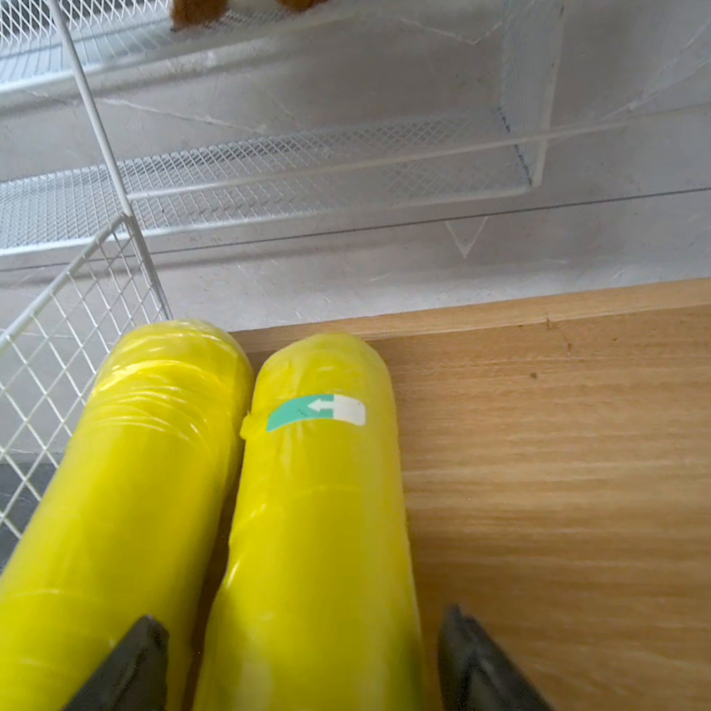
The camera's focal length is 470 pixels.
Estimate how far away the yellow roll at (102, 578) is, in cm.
11.3
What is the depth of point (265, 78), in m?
0.311
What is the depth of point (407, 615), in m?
0.095
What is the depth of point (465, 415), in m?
0.182
